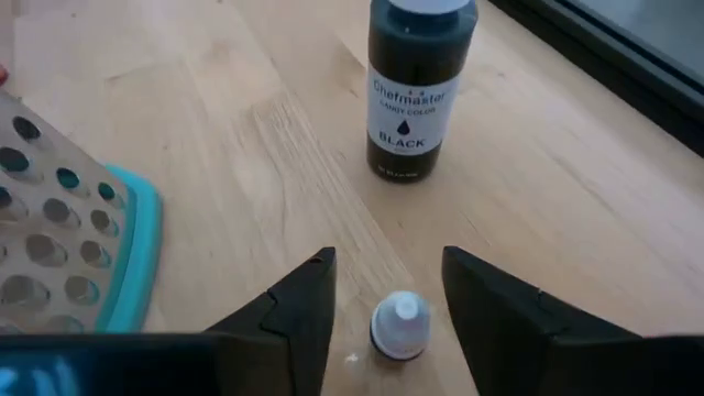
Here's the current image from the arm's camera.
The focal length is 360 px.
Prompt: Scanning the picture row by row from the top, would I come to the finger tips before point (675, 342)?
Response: Yes

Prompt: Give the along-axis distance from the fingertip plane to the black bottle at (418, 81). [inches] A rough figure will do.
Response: 1 inch

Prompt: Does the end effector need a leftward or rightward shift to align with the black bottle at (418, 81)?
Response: Right

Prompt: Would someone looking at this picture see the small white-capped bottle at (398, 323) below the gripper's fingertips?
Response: Yes

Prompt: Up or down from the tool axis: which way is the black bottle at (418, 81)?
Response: Up

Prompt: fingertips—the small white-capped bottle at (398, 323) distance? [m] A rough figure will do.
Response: 0.02 meters

